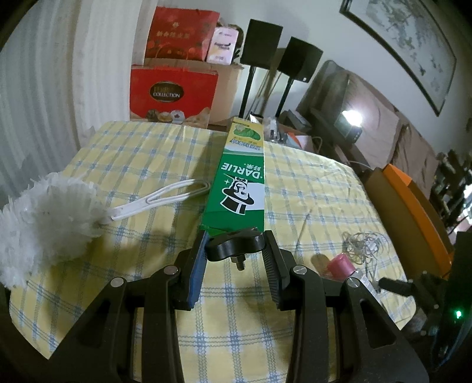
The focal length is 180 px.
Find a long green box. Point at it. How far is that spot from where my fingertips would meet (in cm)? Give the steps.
Where the fingertips would meet: at (234, 237), depth ≈ 13.1 cm
Long green box: at (235, 206), depth ≈ 16.8 cm
Forward = object depth - fingertip depth = 16.8 - 13.1 = 3.7 cm
Right of the fingertips ≈ 0.1 cm
Down from the fingertips ≈ -1.9 cm
Distance = sqrt(forward^2 + right^2 + down^2) = sqrt(3.7^2 + 0.1^2 + (-1.9)^2) = 4.2 cm
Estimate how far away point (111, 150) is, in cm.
23.4
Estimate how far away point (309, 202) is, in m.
0.264
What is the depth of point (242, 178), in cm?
19.6
